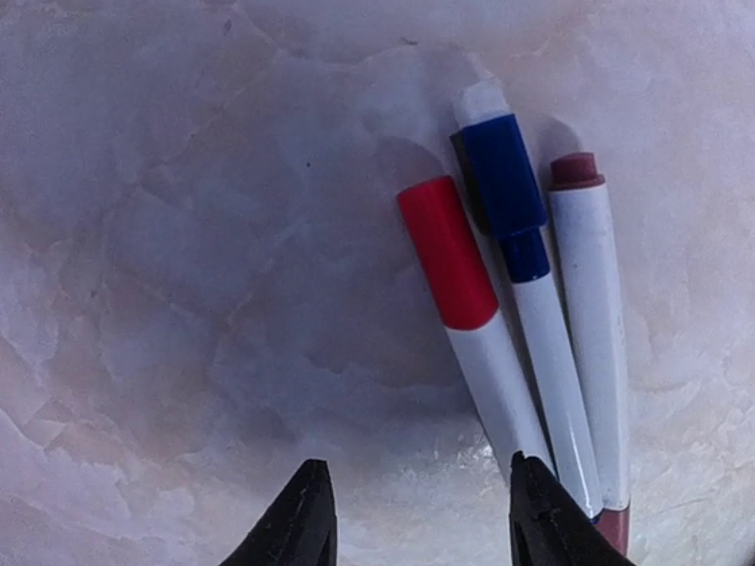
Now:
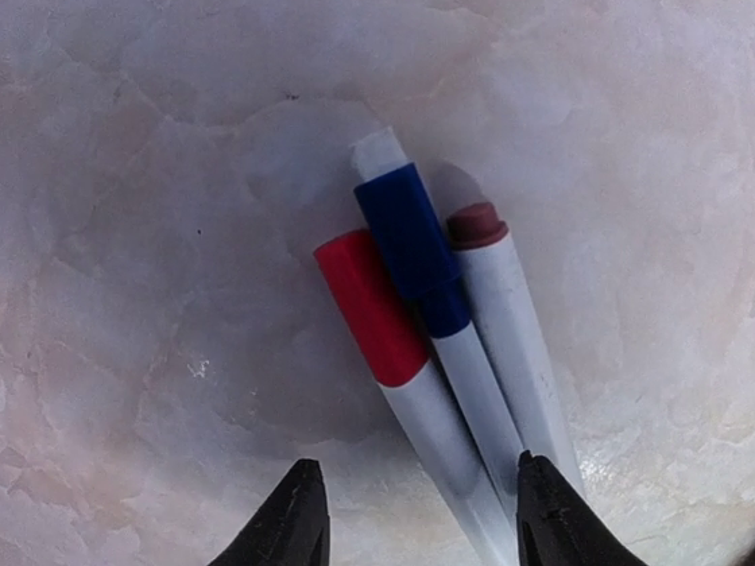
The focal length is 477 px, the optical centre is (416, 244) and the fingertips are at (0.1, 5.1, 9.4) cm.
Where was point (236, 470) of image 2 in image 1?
[317, 418]
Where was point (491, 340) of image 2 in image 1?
[575, 280]
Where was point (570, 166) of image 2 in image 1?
[651, 129]
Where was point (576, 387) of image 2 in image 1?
[649, 336]
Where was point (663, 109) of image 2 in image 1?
[726, 88]
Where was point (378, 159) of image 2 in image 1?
[483, 106]
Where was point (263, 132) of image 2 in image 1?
[381, 73]
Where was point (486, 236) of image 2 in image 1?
[587, 179]
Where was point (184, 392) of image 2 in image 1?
[272, 332]
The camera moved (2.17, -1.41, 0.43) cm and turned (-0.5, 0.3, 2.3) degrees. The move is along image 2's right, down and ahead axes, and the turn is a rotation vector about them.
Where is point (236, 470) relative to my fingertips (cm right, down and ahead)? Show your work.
Same point in image 1: (317, 418)
Lens distortion: too large to triangulate
Estimated depth ≈ 10.2 cm
Right of the camera ≈ -4.4 cm
Down from the camera ≈ 5.5 cm
From the fingertips = (right, down, depth) - fingertips = (-4.4, 5.5, 10.2) - (0.1, 5.1, 9.4) = (-4.5, 0.4, 0.8) cm
Would closing now pinch that exact spot? maybe
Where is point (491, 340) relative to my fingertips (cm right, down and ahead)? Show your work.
Same point in image 1: (575, 280)
Lens distortion: too large to triangulate
Estimated depth ≈ 9.2 cm
Right of the camera = (x - centre x) · depth / focal length = (491 - 416) · 9.2 / 477 = 1.4 cm
Down from the camera = (y - centre y) · depth / focal length = (340 - 244) · 9.2 / 477 = 1.9 cm
From the fingertips = (right, down, depth) - fingertips = (1.4, 1.9, 9.2) - (0.1, 5.1, 9.4) = (1.3, -3.2, -0.2) cm
Would closing now pinch that exact spot? no
